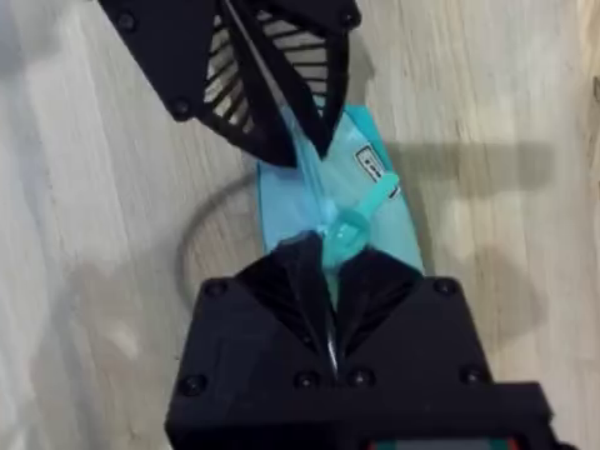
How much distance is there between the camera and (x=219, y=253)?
32.6 centimetres

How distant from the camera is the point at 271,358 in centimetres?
13.6

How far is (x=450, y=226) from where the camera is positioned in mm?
305

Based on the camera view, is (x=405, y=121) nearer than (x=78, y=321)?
Yes

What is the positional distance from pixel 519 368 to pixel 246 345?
0.250 meters

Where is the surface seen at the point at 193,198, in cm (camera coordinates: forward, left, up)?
(32.2, 7.4, 1.9)

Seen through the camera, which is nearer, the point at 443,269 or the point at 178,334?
the point at 443,269

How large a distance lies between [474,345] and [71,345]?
312 millimetres

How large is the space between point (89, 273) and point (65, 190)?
0.061m

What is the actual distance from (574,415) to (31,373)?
39.8 cm

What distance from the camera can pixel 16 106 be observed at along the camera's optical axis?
32.7 cm

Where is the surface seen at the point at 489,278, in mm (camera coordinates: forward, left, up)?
(307, -130, -36)

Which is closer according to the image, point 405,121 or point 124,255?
point 405,121

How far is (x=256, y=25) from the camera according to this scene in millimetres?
186

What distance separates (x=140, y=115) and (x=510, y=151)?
0.818ft

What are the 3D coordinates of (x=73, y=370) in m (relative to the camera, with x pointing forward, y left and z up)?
(0.353, 0.168, -0.108)

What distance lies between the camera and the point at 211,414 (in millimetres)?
119

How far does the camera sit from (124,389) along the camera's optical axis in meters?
0.351

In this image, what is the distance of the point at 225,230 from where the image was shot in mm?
323

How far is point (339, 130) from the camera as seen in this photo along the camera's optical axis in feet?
0.711

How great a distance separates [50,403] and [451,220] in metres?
0.326

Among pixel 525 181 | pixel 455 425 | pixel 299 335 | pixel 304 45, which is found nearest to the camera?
pixel 455 425

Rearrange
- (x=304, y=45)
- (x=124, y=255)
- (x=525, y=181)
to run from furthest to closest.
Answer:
(x=124, y=255)
(x=525, y=181)
(x=304, y=45)
